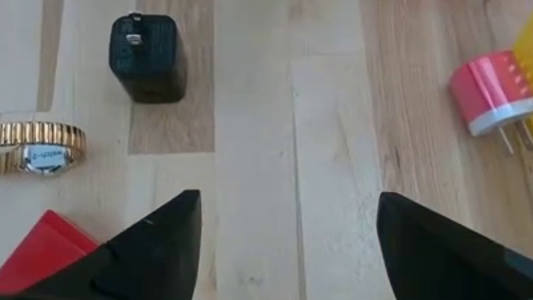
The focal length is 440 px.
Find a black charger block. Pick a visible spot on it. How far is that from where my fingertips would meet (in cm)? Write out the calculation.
Where the fingertips would meet: pixel (292, 211), depth ≈ 10.9 cm
Black charger block: pixel (145, 56), depth ≈ 20.6 cm
Ahead = object depth − fingertip depth = 20.6 − 10.9 = 9.7 cm
Right of the fingertips ≈ -6.0 cm
Down from the fingertips ≈ -5.7 cm
Total distance = √(ahead² + right² + down²) = √(9.7² + (-6.0)² + (-5.7)²) = 12.8 cm
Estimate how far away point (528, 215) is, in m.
0.223
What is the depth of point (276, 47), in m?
0.251
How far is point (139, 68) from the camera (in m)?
0.205
